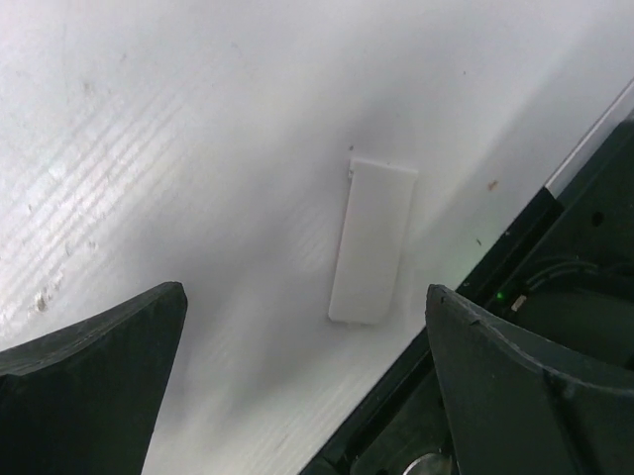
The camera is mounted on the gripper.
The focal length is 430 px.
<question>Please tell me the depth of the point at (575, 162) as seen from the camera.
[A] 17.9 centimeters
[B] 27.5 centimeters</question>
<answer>A</answer>
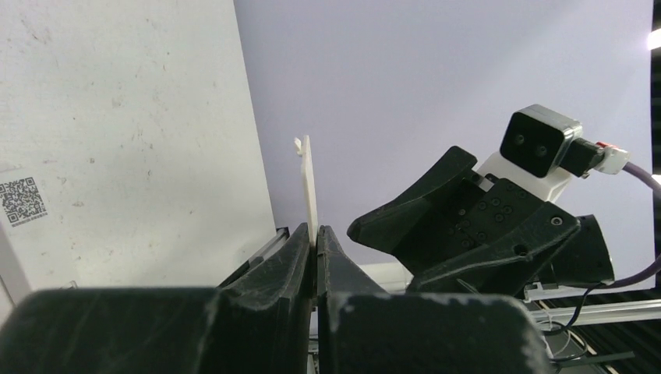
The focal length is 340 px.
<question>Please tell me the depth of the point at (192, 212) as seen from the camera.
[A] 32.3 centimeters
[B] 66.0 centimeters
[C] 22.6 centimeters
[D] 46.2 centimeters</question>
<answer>D</answer>
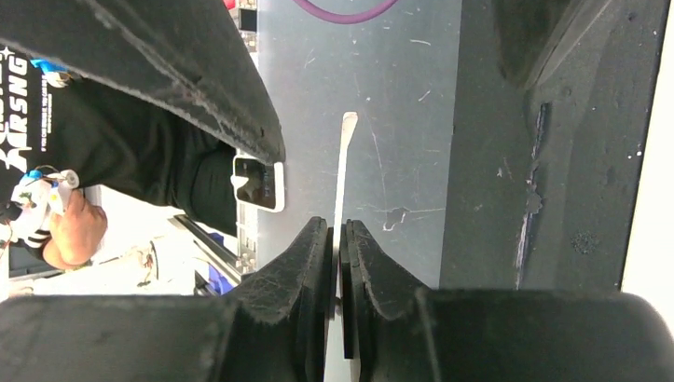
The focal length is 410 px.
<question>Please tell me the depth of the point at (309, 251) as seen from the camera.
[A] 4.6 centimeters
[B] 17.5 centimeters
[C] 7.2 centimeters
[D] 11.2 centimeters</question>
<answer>D</answer>
